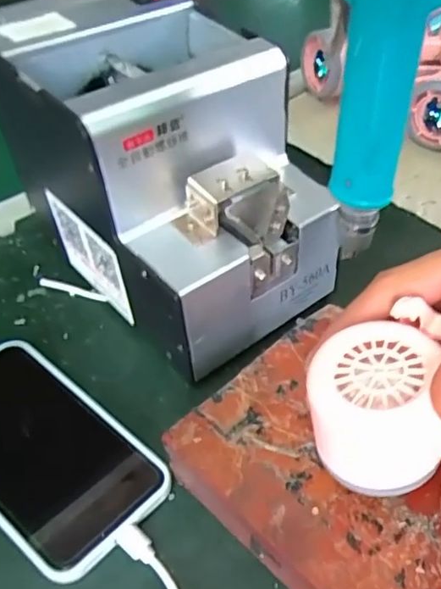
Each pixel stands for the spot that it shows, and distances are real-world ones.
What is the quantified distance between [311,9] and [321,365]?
43.02 inches

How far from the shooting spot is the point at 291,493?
0.806 feet

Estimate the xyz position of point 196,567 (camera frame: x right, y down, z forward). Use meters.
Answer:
(-0.011, 0.133, 0.262)

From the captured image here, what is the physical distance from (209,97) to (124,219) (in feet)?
0.252

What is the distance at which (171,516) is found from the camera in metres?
0.285

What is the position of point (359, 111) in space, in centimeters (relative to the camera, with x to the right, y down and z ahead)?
(6.6, -8.4, 26.3)

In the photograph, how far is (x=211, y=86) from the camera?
1.004ft

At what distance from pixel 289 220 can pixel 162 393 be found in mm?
127

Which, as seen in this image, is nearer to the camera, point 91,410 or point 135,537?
point 135,537

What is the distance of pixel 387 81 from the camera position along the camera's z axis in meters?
0.248

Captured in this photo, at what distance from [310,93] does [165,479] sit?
422mm

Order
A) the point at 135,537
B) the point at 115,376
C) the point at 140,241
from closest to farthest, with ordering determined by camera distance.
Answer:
the point at 135,537
the point at 140,241
the point at 115,376

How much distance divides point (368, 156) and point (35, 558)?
0.250 metres

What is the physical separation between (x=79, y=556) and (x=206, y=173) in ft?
0.663

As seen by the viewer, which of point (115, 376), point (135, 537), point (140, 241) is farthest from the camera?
point (115, 376)

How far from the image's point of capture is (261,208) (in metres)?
0.313

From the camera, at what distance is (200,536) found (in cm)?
27.5

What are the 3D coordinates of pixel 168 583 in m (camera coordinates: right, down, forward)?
(-0.023, 0.137, 0.255)

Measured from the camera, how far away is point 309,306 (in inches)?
14.54

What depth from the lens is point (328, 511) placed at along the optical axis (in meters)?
0.237

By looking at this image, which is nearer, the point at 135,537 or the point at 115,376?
the point at 135,537

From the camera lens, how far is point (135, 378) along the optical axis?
34.9cm
